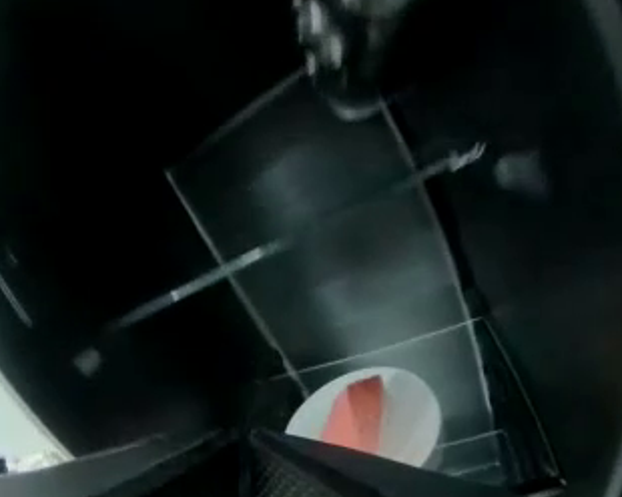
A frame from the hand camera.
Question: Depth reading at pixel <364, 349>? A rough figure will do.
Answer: approx. 428 mm

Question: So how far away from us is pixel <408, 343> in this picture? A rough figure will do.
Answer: approx. 413 mm

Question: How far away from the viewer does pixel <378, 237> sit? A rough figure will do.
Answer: approx. 378 mm

